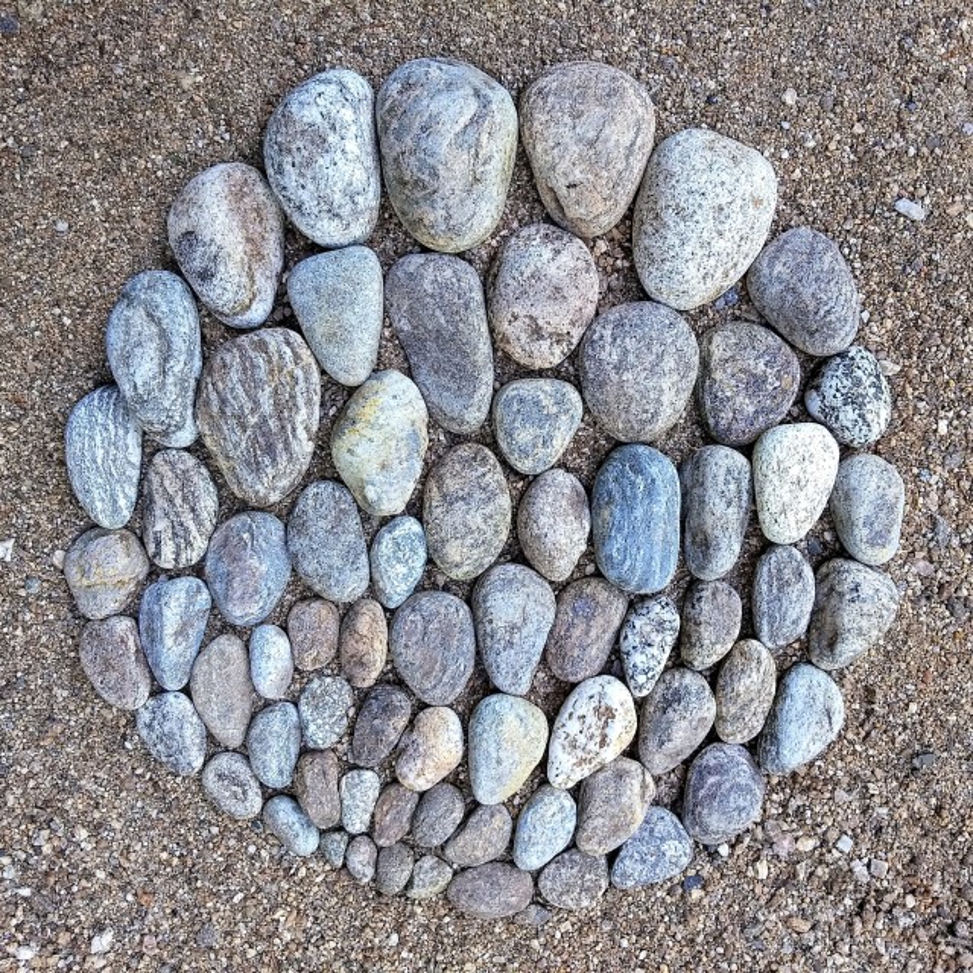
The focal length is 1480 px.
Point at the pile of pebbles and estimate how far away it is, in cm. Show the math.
Location: (417, 649)
Edge pixels: (447, 60), (508, 911)
Size in the image = sqrt((508 - 447)^2 + (911 - 60)^2) = 853 px
Actual size ≈ 47.1 cm
Distance from the camera = focal length * actual size / size in the image = 1480 * 47.1 / 853 = 81.7 cm
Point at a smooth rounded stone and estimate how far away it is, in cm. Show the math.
Location: (446, 151)
Edge pixels: (435, 58), (458, 251)
Size in the image = sqrt((458 - 435)^2 + (251 - 58)^2) = 194 px
Actual size ≈ 10.2 cm
Distance from the camera = focal length * actual size / size in the image = 1480 * 10.2 / 194 = 77.8 cm
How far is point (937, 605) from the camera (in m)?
0.873
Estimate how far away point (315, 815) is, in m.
0.828
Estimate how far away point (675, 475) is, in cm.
82.4
